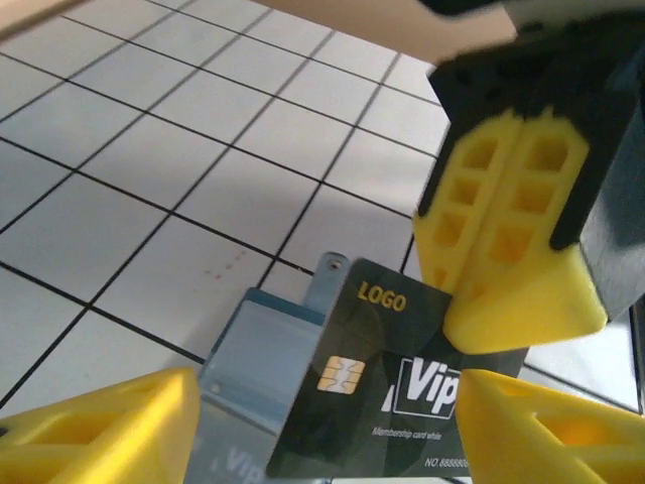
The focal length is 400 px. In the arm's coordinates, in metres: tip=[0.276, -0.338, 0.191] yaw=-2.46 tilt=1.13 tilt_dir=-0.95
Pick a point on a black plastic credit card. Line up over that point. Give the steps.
Black plastic credit card: at (353, 404)
Going straight down, the gripper lands at: (326, 389)
Error right in the picture ≈ 0.007 m
Error up in the picture ≈ -0.001 m
Picture right, in the arm's axes = (cos(yaw), sin(yaw)) = (cos(-2.46), sin(-2.46)) = (-0.777, -0.630)
Picture up, in the arm's axes = (-sin(yaw), cos(yaw)) = (0.630, -0.777)
Move = error right × picture right + error up × picture up = 0.007 × (-0.777, -0.630) + (-0.001) × (0.630, -0.777) = (-0.006, -0.004) m
New position = tip + move = (0.276, -0.338) + (-0.006, -0.004) = (0.270, -0.342) m
Distance to move = √((-0.006)² + (-0.004)²) = 0.007 m
Lined up already (within 0.02 m)? 0.007 < 0.02, so yes
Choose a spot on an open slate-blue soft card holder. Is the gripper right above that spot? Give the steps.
Open slate-blue soft card holder: at (257, 353)
Going straight down, the gripper lands at: (326, 389)
Error right in the picture ≈ -0.023 m
Error up in the picture ≈ 0.079 m
Picture right, in the arm's axes = (cos(yaw), sin(yaw)) = (cos(-2.46), sin(-2.46)) = (-0.777, -0.630)
Picture up, in the arm's axes = (-sin(yaw), cos(yaw)) = (0.630, -0.777)
Move = error right × picture right + error up × picture up = -0.023 × (-0.777, -0.630) + 0.079 × (0.630, -0.777) = (0.068, -0.047) m
New position = tip + move = (0.276, -0.338) + (0.068, -0.047) = (0.344, -0.385) m
Distance to move = √(0.068² + (-0.047)²) = 0.083 m
Lined up (within 0.02 m)? 0.083 ≥ 0.02, so no
